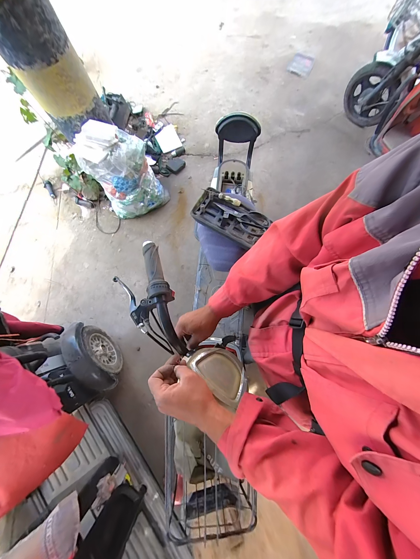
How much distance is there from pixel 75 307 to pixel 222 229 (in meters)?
1.114

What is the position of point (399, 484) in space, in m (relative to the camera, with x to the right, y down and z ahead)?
(0.148, 0.160, 0.157)

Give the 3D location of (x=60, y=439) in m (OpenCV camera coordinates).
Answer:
(-0.522, 0.558, 0.705)

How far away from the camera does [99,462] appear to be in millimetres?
945

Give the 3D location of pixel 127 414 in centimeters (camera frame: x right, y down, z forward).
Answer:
(-48.3, 79.1, 118.4)

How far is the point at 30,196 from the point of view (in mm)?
1337

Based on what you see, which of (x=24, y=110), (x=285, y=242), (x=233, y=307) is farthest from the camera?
(x=24, y=110)

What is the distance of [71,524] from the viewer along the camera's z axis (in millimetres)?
618

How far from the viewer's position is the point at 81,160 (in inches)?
39.70

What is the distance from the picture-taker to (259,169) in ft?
4.460

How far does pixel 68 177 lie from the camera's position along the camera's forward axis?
3.936 ft

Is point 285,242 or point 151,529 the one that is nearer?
point 285,242

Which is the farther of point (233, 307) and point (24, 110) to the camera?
point (24, 110)

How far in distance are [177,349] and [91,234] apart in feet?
4.017

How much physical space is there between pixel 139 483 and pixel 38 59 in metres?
1.769

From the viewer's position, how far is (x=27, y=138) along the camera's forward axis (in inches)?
43.59

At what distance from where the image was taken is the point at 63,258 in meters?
1.294

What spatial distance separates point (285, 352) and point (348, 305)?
0.649 feet

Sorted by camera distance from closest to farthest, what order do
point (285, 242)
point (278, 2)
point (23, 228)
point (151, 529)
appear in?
point (285, 242) → point (278, 2) → point (151, 529) → point (23, 228)

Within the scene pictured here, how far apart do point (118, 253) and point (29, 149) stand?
0.749 meters

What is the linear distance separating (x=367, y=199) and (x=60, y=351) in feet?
4.019

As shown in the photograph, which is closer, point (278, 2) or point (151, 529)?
point (278, 2)

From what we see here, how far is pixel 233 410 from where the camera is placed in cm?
36.3
